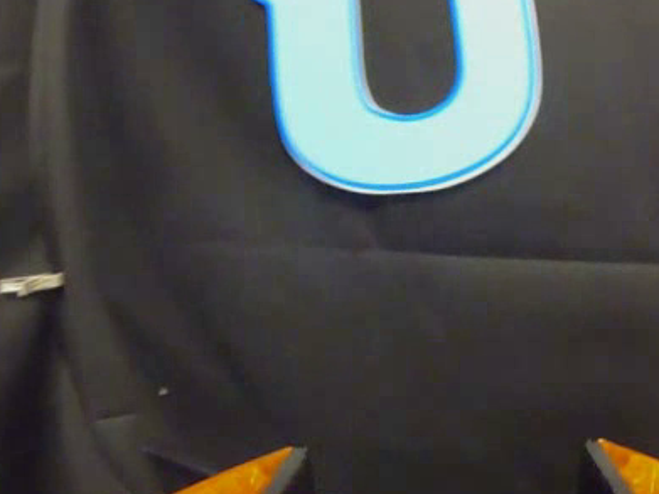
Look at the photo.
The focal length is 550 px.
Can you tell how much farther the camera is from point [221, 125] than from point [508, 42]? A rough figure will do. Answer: about 219 mm
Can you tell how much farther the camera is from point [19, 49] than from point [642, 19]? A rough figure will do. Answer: about 466 mm
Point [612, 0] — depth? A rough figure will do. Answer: about 379 mm
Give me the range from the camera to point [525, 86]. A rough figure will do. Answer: about 443 mm
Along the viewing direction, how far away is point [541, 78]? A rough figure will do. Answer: about 432 mm
